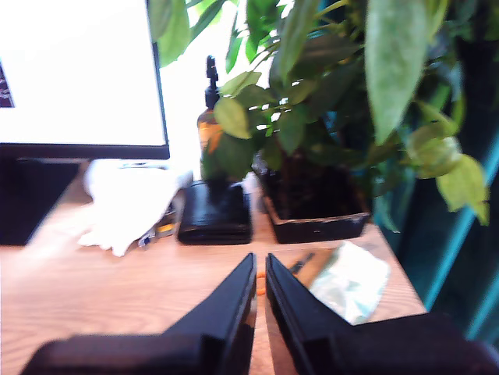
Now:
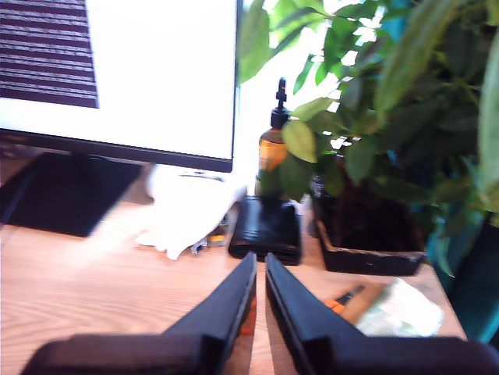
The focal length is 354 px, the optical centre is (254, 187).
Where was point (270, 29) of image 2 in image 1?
[188, 5]
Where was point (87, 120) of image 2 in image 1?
[3, 121]
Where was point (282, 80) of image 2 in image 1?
[210, 58]
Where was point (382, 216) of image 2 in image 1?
[326, 184]
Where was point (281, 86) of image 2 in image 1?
[211, 64]
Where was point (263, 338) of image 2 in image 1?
hidden
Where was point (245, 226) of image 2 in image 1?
[193, 211]
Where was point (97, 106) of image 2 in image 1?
[12, 105]
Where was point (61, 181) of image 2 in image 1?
out of view
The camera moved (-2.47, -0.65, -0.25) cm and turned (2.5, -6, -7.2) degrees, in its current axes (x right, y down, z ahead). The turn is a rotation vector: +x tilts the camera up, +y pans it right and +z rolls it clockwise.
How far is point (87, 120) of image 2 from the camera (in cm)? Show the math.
Match in image 1: (3, 121)
Lens distortion: small
Without the rotation = (3, 121) rotated by (-2.5, 6, 7.2) degrees = (65, 114)
Parallax in x = 65 - 87 = -22 px
Pixels from centre = 65 - 254 = -189 px
Depth = (focal length · move right - pixels from centre · move ahead) / parallax = (354 · (-2.47) - (-189) · (-0.25)) / (-22) = (-874.38 - 47.25) / (-22) = -921.63 / (-22) = 41.9 cm
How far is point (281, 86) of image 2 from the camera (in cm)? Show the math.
Match in image 1: (211, 64)
Lens distortion: small
Without the rotation = (211, 64) rotated by (-2.5, 6, 7.2) degrees = (263, 80)
Parallax in x = 263 - 281 = -18 px
Pixels from centre = 263 - 254 = 9 px
Depth = (focal length · move right - pixels from centre · move ahead) / parallax = (354 · (-2.47) - 9 · (-0.25)) / (-18) = (-874.38 - (-2.25)) / (-18) = -872.13 / (-18) = 48.5 cm
